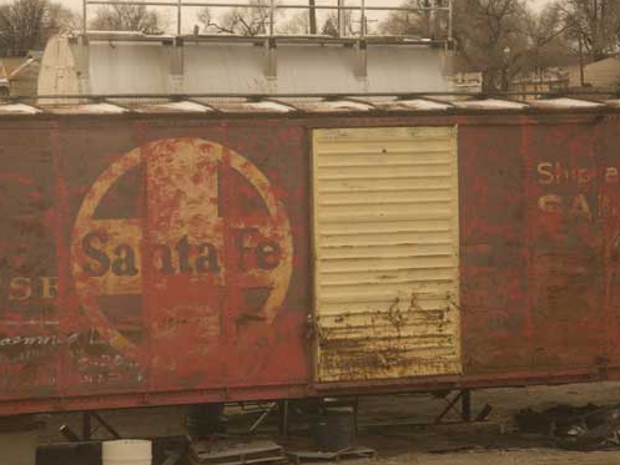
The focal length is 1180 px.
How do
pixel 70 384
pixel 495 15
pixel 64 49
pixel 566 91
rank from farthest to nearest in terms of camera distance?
pixel 495 15
pixel 64 49
pixel 566 91
pixel 70 384

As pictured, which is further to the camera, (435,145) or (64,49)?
(64,49)

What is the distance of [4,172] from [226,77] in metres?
8.48

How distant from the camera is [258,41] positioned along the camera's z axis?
19475mm

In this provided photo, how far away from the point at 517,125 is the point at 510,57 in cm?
5175

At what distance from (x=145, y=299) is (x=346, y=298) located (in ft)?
6.53

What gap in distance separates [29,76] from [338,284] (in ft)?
168

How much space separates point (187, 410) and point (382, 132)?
11.2 ft

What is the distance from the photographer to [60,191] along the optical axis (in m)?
10.9

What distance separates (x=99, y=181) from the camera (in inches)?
433

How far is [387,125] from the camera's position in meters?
11.8

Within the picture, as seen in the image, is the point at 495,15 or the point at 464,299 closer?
the point at 464,299

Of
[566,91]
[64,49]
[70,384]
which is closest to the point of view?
[70,384]

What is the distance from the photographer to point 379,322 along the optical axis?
11750mm

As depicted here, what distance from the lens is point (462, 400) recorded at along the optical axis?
14.9 m

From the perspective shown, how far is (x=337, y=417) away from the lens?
39.2ft

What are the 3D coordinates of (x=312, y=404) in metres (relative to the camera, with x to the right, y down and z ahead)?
(0.03, 1.82, 12.49)

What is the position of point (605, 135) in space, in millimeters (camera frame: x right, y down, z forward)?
(3087, -1018, 12413)

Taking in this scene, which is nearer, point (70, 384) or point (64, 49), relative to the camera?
point (70, 384)

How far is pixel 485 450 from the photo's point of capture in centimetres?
1249

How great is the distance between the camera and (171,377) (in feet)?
36.6

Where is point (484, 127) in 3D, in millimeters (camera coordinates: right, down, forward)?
(1776, -1067, 12039)

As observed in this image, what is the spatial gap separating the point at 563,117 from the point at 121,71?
8.52 meters
